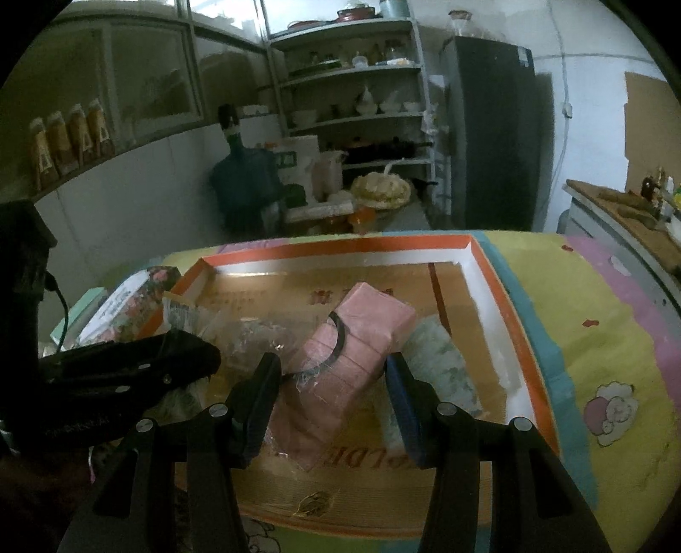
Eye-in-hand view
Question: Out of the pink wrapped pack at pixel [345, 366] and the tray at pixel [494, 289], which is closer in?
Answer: The pink wrapped pack is nearer.

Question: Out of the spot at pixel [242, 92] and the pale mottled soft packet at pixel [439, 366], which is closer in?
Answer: The pale mottled soft packet at pixel [439, 366] is nearer.

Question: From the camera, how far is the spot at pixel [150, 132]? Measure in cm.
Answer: Roughly 61.3cm.

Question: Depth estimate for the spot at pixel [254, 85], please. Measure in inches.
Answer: The camera is 53.3in from the spot at pixel [254, 85].

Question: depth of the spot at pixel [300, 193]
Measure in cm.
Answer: Close to 118.5cm.

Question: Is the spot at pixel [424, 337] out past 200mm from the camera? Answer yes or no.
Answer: No.

